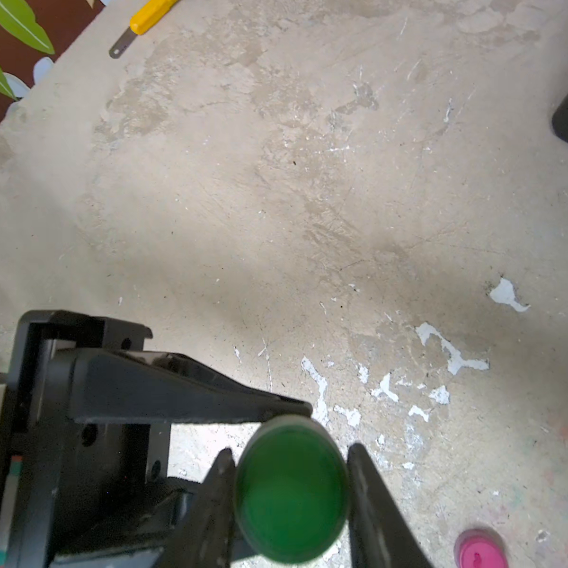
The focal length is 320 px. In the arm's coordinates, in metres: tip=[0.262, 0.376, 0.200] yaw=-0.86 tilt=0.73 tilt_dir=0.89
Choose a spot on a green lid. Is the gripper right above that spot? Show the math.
Green lid: pixel (293, 478)
Going straight down, the gripper lands at: (288, 465)
Offset right in the picture ≈ 0.003 m
Offset up in the picture ≈ -0.001 m
Picture right, in the arm's axes = (cos(yaw), sin(yaw)) = (cos(-0.86), sin(-0.86)) = (0.652, -0.758)
Picture up, in the arm's axes = (-sin(yaw), cos(yaw)) = (0.758, 0.652)
Move = offset right × picture right + offset up × picture up = 0.003 × (0.652, -0.758) + (-0.001) × (0.758, 0.652) = (0.001, -0.003) m
Target = tip + move = (0.262, 0.376) + (0.001, -0.003) = (0.263, 0.373) m
Distance to move = √(0.001² + (-0.003)²) = 0.003 m
Lined up (within 0.02 m)? 0.003 < 0.02, so yes
